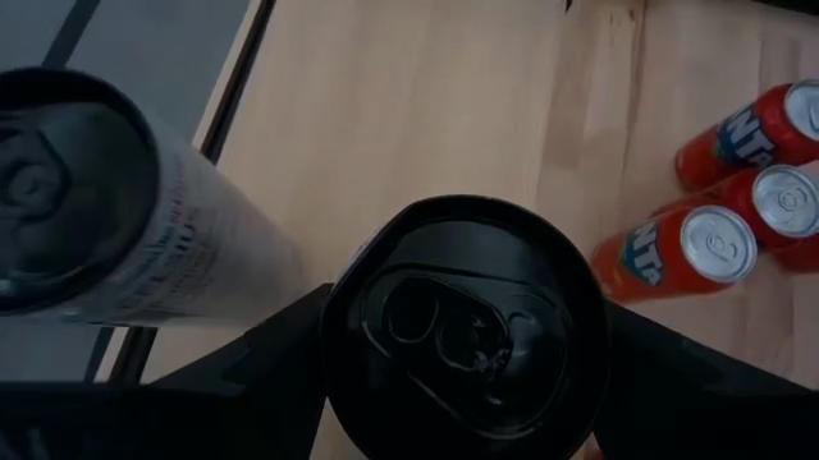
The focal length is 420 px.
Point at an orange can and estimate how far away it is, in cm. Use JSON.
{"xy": [686, 254], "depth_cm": 28.1}
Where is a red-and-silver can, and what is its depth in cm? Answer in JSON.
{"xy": [765, 136], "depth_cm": 32.5}
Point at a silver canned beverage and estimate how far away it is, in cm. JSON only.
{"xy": [141, 243], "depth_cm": 8.7}
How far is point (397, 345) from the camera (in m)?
0.08
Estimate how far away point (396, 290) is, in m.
0.08
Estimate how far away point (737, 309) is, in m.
0.40
